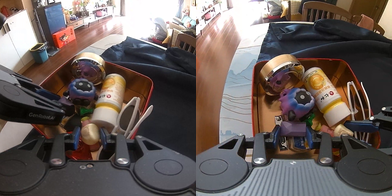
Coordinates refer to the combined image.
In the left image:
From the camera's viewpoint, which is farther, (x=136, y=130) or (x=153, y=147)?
(x=136, y=130)

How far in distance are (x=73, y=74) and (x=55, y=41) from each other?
195.1cm

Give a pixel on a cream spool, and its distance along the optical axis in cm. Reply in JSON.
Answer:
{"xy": [90, 133], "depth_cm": 13.2}

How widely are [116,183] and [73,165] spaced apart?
2.5 cm

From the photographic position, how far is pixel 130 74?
221 mm

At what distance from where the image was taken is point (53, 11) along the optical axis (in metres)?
1.431

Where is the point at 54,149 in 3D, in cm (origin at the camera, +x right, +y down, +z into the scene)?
(-2.8, 3.4, 6.5)

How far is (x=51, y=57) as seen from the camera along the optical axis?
1.727 metres

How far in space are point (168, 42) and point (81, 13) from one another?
214.4 centimetres

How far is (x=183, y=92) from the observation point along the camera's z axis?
9.62 inches

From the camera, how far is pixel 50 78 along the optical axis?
20.9 centimetres

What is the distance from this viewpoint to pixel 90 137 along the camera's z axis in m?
0.129

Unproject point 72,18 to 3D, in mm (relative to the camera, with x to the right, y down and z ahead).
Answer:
(-537, -1811, 2050)

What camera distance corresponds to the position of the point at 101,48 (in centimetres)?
39.3

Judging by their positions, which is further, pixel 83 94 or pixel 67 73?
pixel 67 73

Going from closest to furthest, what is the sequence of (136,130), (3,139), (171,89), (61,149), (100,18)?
(61,149), (136,130), (3,139), (171,89), (100,18)

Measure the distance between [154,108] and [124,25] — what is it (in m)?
3.423

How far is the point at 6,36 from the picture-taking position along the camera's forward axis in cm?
98.0
